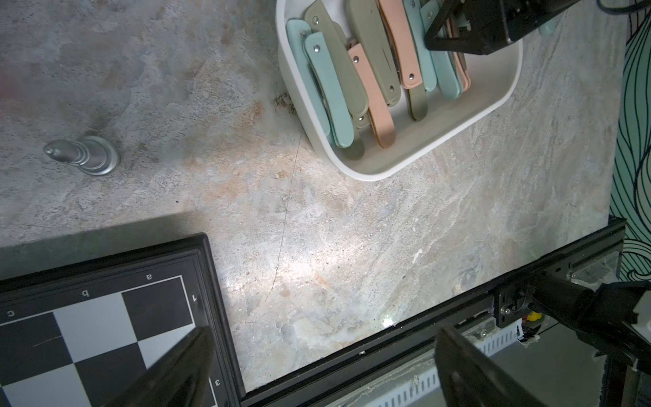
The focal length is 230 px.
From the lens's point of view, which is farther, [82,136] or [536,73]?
[536,73]

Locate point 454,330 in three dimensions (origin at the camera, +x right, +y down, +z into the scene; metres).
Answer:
(0.052, 0.045, 0.088)

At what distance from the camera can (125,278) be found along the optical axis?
0.548ft

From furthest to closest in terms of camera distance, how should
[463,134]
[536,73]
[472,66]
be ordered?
[536,73]
[463,134]
[472,66]

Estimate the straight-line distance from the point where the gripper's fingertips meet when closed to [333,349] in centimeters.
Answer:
22.5

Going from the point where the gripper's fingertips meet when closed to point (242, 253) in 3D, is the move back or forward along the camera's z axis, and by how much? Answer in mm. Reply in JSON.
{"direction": "forward", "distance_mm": 137}

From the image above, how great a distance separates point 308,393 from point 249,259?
7.08 inches

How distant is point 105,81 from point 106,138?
41 mm

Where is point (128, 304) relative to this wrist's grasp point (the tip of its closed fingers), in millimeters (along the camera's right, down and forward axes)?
(-144, 17, 74)

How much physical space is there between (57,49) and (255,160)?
155 mm

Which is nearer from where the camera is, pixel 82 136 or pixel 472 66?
pixel 82 136

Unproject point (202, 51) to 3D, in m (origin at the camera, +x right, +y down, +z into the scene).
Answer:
(-0.102, -0.126, 0.197)

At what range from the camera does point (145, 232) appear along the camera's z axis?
201 millimetres

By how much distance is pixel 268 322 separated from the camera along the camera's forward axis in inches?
9.91

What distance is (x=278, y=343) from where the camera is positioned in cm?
26.0

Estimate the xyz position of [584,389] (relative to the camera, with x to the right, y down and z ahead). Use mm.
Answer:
(625, 404, 539)

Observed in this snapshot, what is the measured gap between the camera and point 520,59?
0.236 metres

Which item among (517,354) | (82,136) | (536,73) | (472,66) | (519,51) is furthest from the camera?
(517,354)

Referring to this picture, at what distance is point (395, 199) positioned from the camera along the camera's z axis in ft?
0.944

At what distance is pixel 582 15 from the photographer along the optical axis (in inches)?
13.99

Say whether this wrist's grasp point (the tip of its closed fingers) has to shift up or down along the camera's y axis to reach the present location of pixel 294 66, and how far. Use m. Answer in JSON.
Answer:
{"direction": "up", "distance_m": 0.145}

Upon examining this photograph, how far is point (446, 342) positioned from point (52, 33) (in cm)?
30.3

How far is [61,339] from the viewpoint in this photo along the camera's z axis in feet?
0.521

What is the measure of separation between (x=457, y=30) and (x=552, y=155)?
0.305 meters

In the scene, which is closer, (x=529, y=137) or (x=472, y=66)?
(x=472, y=66)

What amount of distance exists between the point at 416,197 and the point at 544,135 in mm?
264

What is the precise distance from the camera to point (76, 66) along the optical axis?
172 mm
